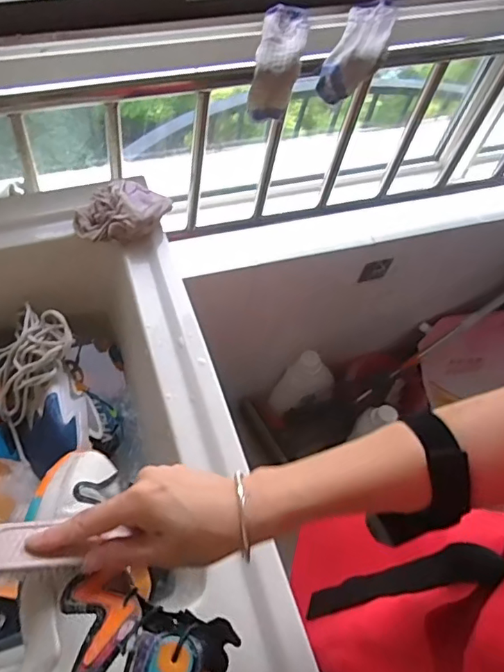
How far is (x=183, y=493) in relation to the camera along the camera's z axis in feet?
1.121

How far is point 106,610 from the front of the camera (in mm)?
327

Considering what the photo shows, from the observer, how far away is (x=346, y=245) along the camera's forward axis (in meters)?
1.138

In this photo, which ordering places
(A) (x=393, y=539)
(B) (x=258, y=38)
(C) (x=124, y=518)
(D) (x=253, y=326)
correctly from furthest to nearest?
(D) (x=253, y=326), (B) (x=258, y=38), (A) (x=393, y=539), (C) (x=124, y=518)

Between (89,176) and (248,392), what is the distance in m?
0.792

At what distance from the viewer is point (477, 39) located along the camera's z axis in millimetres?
882

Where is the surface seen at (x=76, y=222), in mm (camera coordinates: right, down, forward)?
(-239, -156, 634)

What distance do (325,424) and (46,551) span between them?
1.318 m

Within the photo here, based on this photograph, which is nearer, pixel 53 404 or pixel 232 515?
pixel 232 515

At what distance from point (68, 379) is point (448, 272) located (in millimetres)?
1124

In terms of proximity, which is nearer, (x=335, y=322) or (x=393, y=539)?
(x=393, y=539)

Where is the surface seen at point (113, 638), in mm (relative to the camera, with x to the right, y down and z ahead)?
(-88, 181, 310)

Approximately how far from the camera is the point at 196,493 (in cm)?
34.4

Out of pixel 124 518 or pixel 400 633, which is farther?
pixel 400 633

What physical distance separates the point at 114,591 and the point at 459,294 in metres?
1.428

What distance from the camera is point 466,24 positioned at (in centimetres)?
88.8

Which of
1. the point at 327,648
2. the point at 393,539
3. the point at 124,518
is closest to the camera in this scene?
the point at 124,518

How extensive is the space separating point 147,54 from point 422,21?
478 millimetres

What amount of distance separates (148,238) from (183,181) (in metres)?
0.683

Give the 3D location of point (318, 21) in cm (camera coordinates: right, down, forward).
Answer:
(10.2, -51.5, 80.7)

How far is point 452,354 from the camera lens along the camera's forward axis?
1.661m

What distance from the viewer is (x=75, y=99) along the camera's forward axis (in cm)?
64.8

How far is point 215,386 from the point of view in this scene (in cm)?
54.8
